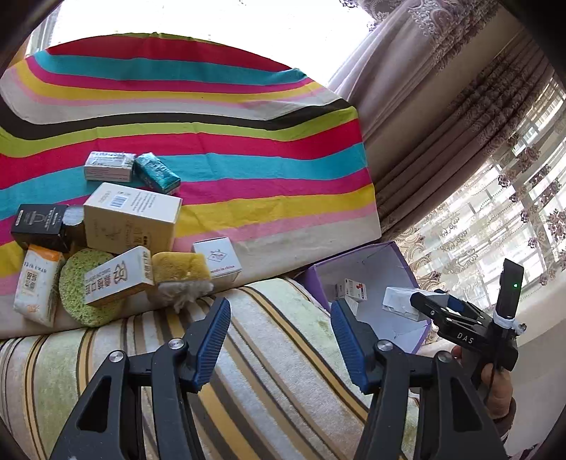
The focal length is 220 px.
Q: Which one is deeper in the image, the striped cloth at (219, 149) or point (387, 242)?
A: Point (387, 242).
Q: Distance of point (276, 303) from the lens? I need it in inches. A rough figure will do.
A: 8 inches.
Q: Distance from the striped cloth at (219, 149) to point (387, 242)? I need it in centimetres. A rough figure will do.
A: 41 centimetres.
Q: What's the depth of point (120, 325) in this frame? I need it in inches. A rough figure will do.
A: 6 inches.
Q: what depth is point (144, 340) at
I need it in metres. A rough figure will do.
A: 0.13 metres.
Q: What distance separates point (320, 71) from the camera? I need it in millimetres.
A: 635 millimetres.
